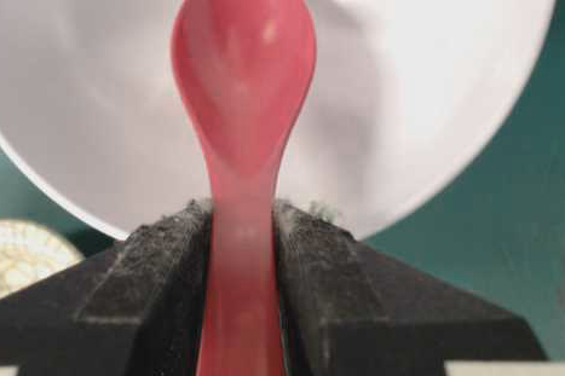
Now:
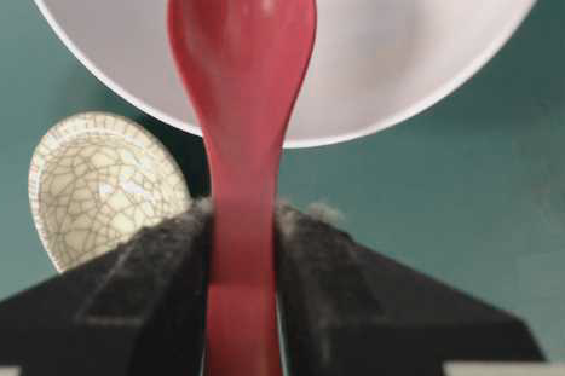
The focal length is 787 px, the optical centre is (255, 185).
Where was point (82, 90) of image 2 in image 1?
[6, 196]
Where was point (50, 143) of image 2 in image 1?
out of view
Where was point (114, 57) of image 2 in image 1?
[45, 150]
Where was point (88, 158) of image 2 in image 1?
[1, 274]
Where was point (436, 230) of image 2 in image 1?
out of view
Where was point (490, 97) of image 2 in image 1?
[449, 242]
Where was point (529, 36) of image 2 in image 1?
[491, 181]
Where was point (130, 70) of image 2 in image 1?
[61, 166]
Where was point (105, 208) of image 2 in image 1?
hidden
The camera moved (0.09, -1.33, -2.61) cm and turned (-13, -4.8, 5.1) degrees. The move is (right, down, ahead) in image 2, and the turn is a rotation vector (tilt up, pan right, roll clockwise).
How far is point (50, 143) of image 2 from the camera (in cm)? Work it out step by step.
Same point in image 1: out of view, so can't triangulate
Depth: about 26.8 cm
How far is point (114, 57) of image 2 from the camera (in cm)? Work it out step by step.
Same point in image 1: (45, 150)
Lens distortion: small
Without the rotation = (45, 150) rotated by (13, 4.8, -5.1) degrees = (98, -15)
Disparity in y = -15 - 57 = -72 px
Pixels from centre = -15 - 185 = -200 px
Depth = (focal length * move down - pixels from centre * move ahead) / disparity = (787 * (-1.33) - (-200) * (-2.61)) / (-72) = (-1046.71 - 522) / (-72) = -1568.71 / (-72) = 21.8 cm
